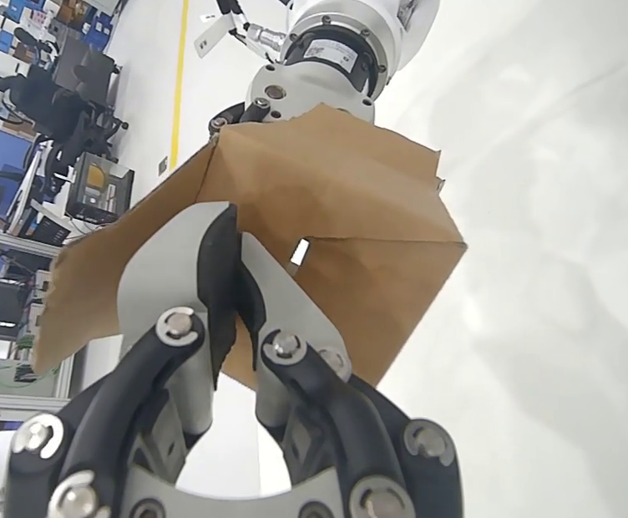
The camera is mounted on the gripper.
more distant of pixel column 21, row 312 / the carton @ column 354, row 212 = pixel column 21, row 312
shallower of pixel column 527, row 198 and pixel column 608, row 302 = pixel column 608, row 302
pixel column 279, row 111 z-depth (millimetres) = 217
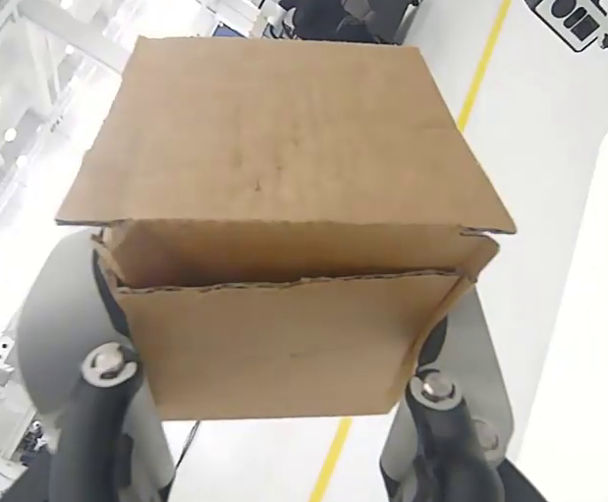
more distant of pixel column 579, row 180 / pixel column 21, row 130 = pixel column 21, row 130
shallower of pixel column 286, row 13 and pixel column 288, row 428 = pixel column 288, row 428
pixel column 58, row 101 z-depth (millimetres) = 8034
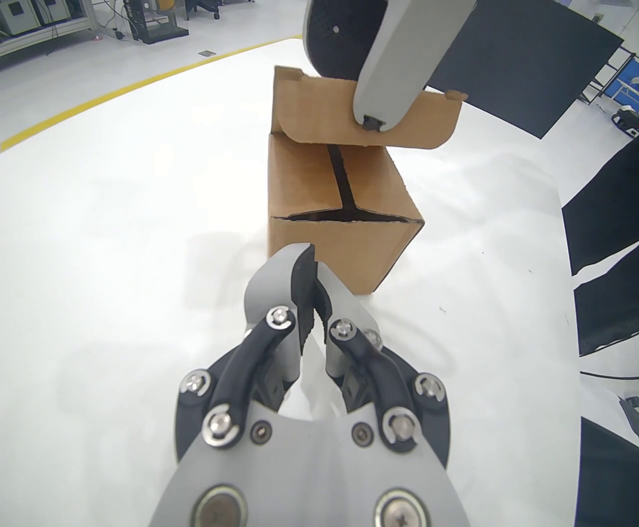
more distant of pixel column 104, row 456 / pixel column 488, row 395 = pixel column 488, row 395
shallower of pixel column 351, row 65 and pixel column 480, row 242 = pixel column 351, row 65
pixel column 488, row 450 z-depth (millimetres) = 145
